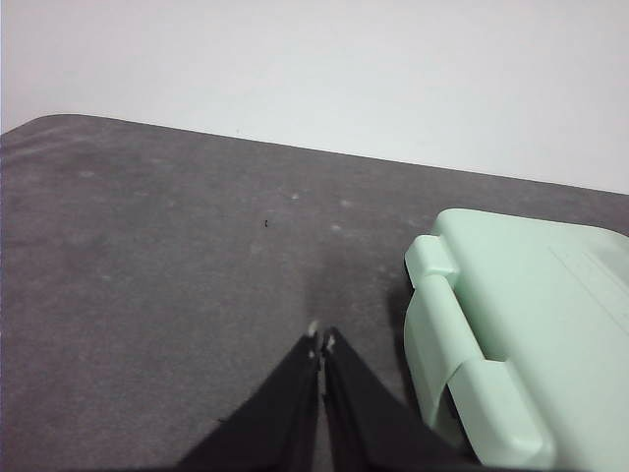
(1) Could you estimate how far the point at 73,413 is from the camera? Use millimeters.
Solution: 243 mm
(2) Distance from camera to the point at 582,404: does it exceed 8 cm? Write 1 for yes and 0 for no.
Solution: 1
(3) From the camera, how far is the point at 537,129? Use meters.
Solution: 0.71 m
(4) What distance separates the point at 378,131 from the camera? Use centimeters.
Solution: 70 cm
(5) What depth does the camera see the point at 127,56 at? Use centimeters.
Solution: 63 cm
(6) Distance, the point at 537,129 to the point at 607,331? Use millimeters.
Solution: 553 mm
